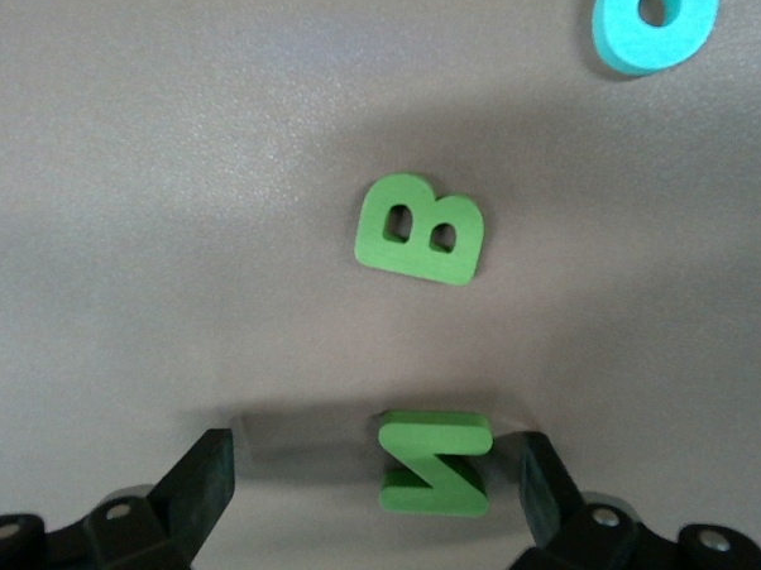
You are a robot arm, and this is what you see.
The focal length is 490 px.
vertical distance from gripper axis to the small green letter at (x=413, y=257) (gripper frame), in m?
Answer:
Up 0.069 metres.
How far do I shift left or right to line up with the small green letter at (x=413, y=257), in m?
Answer:
Right 0.012 metres.
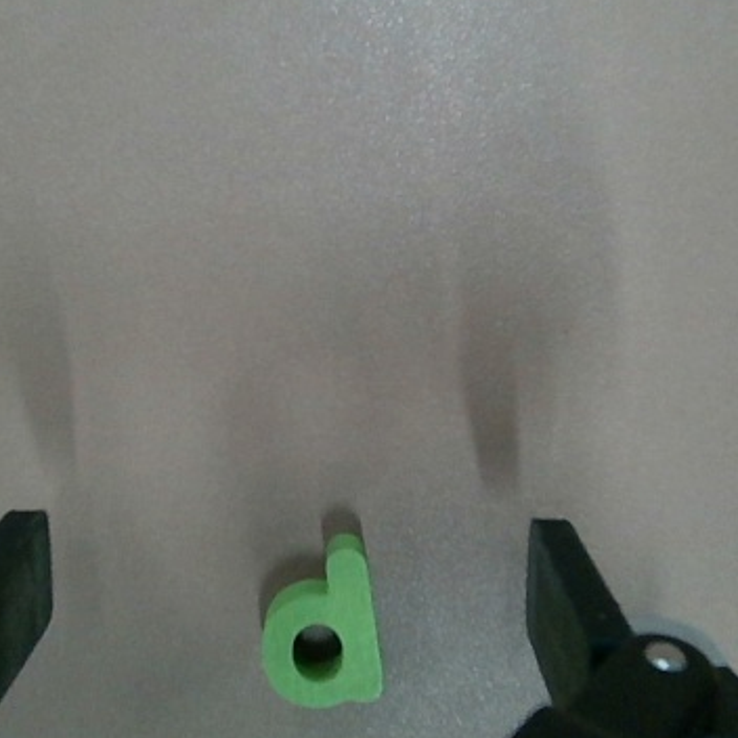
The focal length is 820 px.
vertical distance from gripper axis to the small green letter at (x=319, y=669) (gripper frame), in m?
Answer:
Down 0.027 metres.
How far do I shift left or right to line up with the small green letter at (x=319, y=669), in m?
Answer:
Right 0.006 metres.
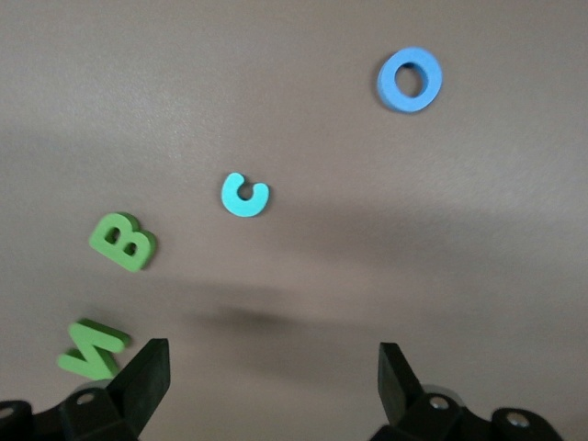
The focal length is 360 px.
vertical distance from gripper axis to the small green letter at (x=117, y=238) (gripper frame), in m?
Answer:
Up 0.051 metres.
How far do I shift left or right to line up with the small green letter at (x=117, y=238), in m?
Answer:
Left 0.091 metres.
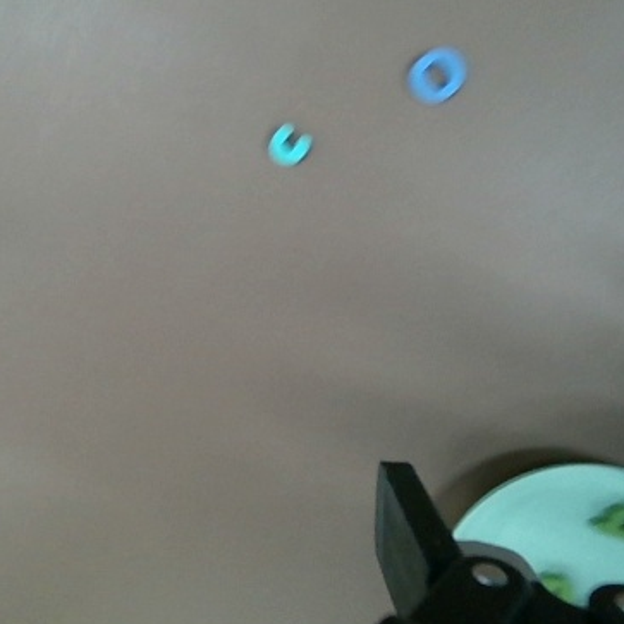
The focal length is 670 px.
vertical distance from gripper axis to the green plate at (x=590, y=525) (gripper frame), in m?
Answer:
Down 0.173 metres.
How far do I shift left or right to line up with the green plate at (x=590, y=525), in m?
Answer:
Right 0.278 metres.
